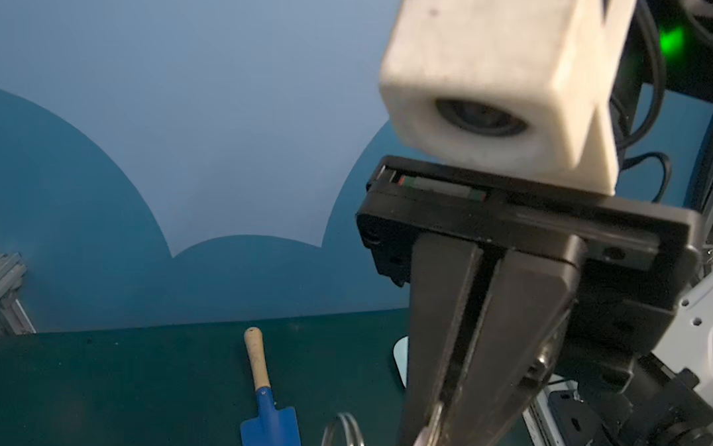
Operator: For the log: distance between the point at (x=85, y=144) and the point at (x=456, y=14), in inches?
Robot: About 23.4 inches.
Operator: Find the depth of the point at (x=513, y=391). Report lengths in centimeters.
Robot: About 12.6 centimeters.
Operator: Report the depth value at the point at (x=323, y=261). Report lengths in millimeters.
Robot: About 640 millimeters.
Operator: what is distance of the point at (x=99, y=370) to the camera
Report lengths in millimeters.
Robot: About 559 millimeters.
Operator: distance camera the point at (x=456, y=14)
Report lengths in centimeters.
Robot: About 7.4 centimeters.
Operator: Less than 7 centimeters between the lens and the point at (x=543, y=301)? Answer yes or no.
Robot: No.
